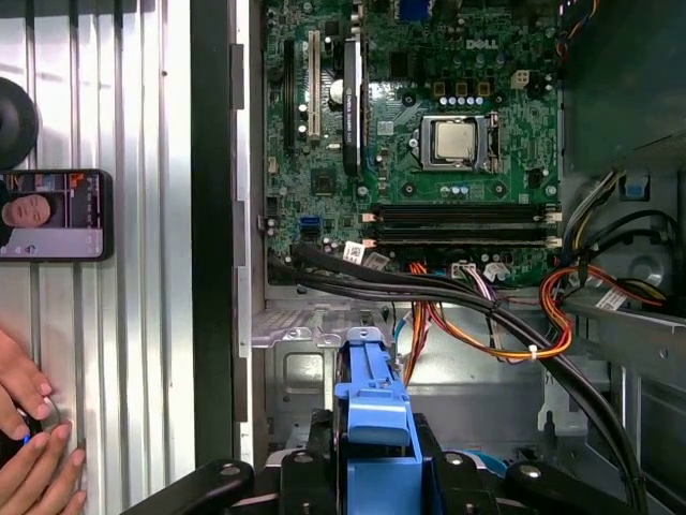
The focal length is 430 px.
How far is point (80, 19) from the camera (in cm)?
37.1
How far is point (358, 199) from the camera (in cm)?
35.2
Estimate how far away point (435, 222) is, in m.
0.345
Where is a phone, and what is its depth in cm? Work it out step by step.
Position in the image: (56, 211)
Edge pixels: (56, 170), (56, 261)
Size in pixels = 261 − 170 = 91 px
Physical size ≈ 7.8 cm
Depth = focal length × physical size ÷ size in pixels = 430 × 7.8 ÷ 91 = 36.9 cm
